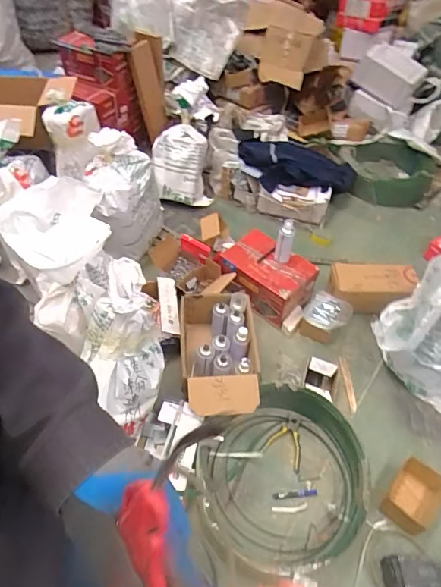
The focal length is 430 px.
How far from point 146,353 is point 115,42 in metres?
1.763

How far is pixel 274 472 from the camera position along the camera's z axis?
144.5 centimetres

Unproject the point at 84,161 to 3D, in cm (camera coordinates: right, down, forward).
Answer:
(-57.2, -55.8, 181.3)

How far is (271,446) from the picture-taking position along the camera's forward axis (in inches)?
58.88

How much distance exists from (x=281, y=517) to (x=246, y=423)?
31.5 cm

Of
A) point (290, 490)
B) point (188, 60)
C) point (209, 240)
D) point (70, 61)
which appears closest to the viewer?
point (290, 490)

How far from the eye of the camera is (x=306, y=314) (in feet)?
5.885

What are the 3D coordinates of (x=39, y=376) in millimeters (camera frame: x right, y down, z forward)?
(-154, 70, 367)

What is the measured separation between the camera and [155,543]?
30.3 centimetres

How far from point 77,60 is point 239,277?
1.507m

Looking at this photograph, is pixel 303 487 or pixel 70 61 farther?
pixel 70 61

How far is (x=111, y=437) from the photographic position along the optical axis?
36.3 centimetres

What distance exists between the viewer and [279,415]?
1563mm

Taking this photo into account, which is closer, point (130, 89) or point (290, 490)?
point (290, 490)

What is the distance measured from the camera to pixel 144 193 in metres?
1.884

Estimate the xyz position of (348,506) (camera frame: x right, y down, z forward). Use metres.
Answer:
(0.401, 0.666, 1.376)

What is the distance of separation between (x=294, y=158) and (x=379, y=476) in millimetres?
1490

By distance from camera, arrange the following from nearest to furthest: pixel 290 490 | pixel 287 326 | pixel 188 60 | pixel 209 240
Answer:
1. pixel 290 490
2. pixel 287 326
3. pixel 209 240
4. pixel 188 60

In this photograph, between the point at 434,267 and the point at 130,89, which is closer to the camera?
the point at 434,267

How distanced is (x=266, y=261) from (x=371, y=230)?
65.1 centimetres

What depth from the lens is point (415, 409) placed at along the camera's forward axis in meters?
1.606

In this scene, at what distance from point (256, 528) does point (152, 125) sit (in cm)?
216.2

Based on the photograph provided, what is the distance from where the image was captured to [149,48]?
2.501 metres
